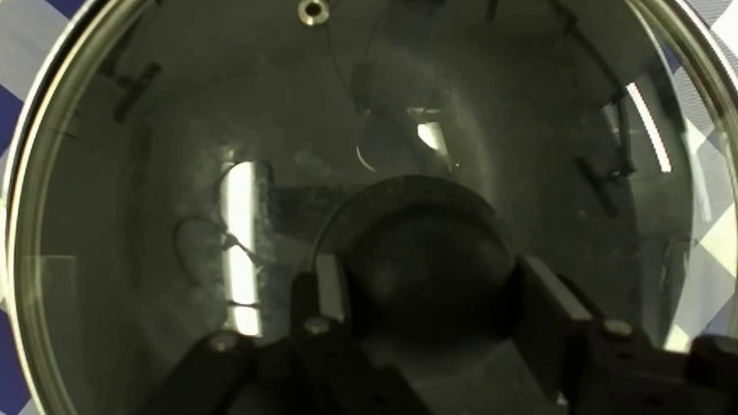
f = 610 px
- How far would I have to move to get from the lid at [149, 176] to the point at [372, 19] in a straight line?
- about 9.2 cm
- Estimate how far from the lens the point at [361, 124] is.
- about 20.7 cm
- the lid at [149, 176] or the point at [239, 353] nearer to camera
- the point at [239, 353]
